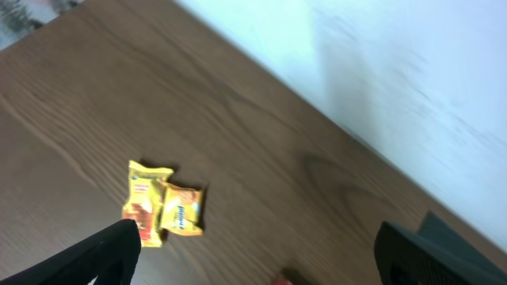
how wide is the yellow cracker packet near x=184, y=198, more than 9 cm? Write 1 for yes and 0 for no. 0
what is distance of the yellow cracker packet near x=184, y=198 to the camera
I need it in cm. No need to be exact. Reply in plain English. The yellow cracker packet near x=184, y=198 lies at roughly 38 cm from the camera.
